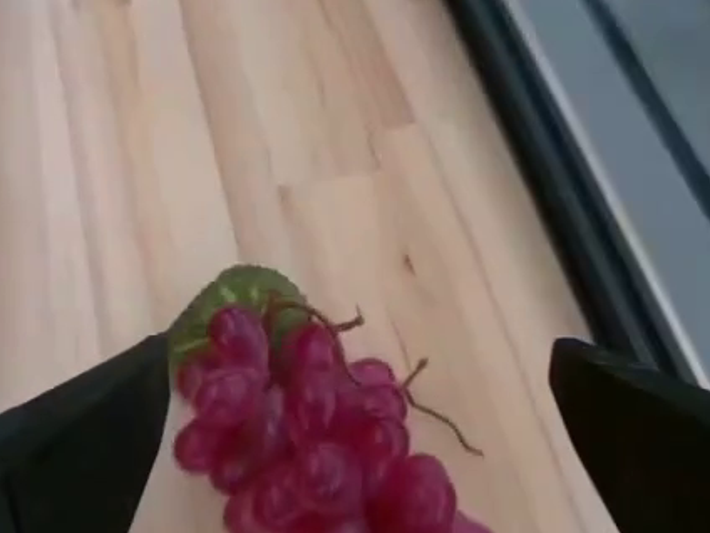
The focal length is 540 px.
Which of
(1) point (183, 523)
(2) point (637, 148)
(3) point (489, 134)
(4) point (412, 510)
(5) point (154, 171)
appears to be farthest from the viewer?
(2) point (637, 148)

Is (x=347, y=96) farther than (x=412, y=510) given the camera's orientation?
Yes

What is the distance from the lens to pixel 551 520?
0.641 feet

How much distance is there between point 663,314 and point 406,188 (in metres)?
0.113

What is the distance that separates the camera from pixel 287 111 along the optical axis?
0.805 ft

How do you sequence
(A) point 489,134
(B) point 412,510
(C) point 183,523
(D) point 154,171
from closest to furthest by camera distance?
1. (B) point 412,510
2. (C) point 183,523
3. (D) point 154,171
4. (A) point 489,134

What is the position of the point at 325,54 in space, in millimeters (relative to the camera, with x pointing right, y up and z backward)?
(-15, 103, -263)

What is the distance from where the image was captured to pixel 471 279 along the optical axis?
228 millimetres

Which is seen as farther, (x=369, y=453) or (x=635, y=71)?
(x=635, y=71)

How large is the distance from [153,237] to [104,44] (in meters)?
0.103

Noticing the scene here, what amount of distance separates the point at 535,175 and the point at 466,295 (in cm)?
6.8

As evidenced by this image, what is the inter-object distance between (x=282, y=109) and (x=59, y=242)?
11.1cm

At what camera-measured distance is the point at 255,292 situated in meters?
0.180

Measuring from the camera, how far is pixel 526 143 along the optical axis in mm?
250

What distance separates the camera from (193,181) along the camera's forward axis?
222 millimetres

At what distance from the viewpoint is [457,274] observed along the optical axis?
0.749ft

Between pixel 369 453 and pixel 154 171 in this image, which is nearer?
pixel 369 453

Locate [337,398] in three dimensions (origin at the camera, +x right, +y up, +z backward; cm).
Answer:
(-0.5, -3.8, -15.6)

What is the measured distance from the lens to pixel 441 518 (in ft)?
0.467

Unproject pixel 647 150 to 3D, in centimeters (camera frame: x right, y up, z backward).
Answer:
(71.3, 28.6, -137.2)

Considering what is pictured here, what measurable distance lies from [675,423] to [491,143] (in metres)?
0.198

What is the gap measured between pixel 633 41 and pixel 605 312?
5.183 ft

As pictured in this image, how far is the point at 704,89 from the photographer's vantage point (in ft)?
4.895
